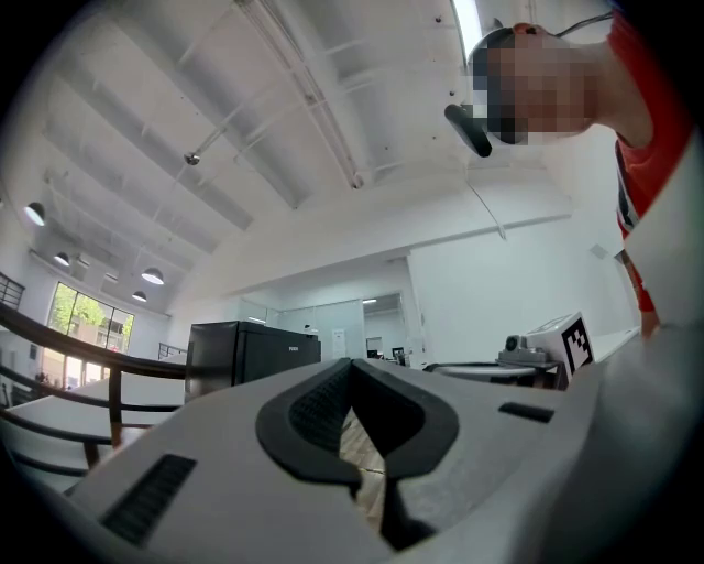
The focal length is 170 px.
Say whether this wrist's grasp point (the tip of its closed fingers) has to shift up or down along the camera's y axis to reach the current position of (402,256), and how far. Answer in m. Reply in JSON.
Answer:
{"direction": "up", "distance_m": 0.347}

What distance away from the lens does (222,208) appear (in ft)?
9.233

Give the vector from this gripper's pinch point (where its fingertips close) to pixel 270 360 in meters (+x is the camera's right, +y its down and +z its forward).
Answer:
(-0.267, 0.206, 0.364)

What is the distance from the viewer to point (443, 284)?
1548 millimetres

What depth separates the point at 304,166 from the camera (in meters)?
2.293

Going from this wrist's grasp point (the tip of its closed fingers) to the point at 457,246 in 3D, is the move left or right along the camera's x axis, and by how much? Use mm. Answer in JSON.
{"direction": "right", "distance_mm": 1156}

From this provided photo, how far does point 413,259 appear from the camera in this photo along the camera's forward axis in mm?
1765

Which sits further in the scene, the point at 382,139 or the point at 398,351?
the point at 398,351

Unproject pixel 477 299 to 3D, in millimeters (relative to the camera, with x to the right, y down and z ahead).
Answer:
(1233, 183, 1374)

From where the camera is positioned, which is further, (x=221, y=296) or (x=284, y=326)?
(x=284, y=326)

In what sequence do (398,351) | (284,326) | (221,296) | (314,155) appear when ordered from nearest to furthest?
(314,155) < (221,296) < (284,326) < (398,351)

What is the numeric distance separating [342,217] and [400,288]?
87.26 inches

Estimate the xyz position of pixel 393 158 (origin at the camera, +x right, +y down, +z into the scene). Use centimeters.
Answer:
(63.1, -180.7, 209.5)

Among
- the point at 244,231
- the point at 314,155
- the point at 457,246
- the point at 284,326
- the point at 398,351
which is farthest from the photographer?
the point at 398,351

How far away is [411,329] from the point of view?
3.299 meters

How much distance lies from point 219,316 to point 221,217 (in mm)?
2243

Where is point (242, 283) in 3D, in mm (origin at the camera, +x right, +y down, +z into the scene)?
(-1952, 63, 2700)

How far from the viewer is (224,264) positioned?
129.11 inches

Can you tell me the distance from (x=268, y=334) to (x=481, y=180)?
2821 millimetres

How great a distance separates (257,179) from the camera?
2.278 metres

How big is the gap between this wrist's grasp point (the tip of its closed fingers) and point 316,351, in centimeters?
72.3

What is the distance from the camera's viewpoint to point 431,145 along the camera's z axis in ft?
6.076

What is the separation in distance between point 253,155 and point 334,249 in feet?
6.346

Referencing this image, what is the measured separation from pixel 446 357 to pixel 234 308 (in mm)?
4083

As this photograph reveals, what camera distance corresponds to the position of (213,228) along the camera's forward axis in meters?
3.261

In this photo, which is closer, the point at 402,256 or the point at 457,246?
the point at 457,246

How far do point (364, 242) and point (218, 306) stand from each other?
3.676 metres
